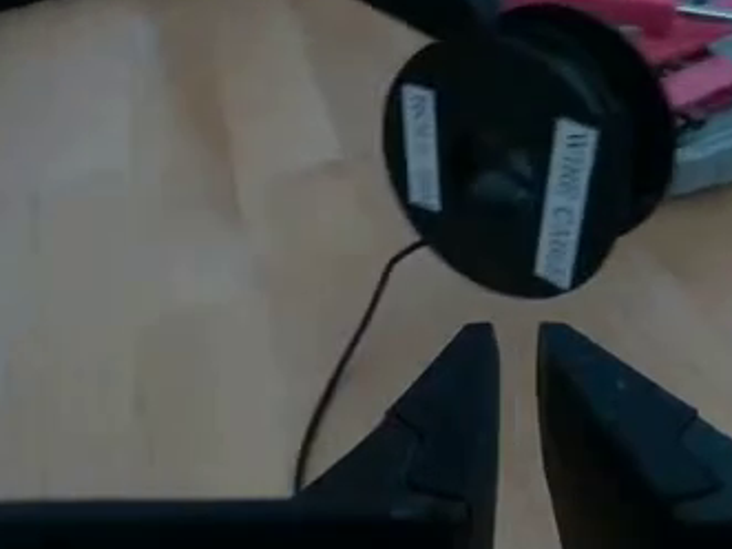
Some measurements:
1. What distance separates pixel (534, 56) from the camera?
14.4 centimeters
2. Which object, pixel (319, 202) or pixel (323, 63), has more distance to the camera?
Pixel (323, 63)
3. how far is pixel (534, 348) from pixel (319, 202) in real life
10.6 centimeters
